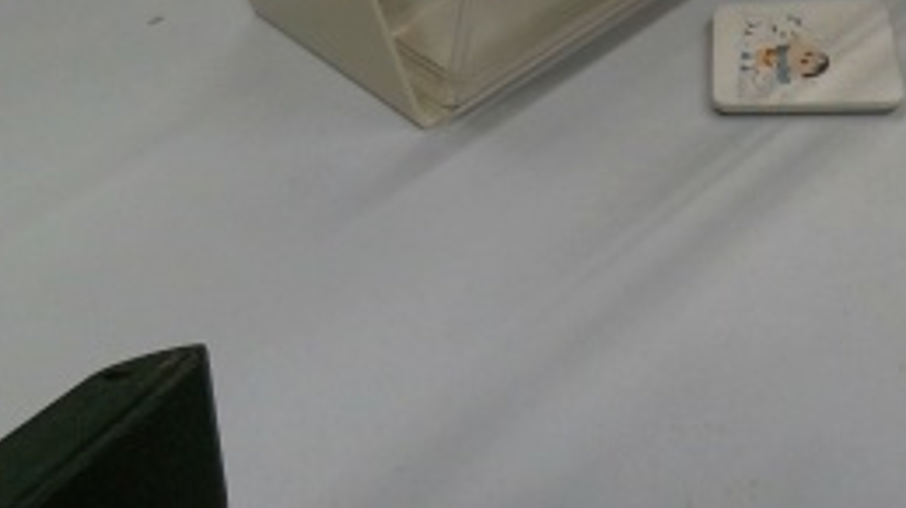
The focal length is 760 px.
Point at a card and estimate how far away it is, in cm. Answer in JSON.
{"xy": [802, 54], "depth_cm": 25.1}
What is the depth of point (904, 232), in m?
0.21
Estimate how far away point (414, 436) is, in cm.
19.3
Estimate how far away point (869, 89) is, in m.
0.24
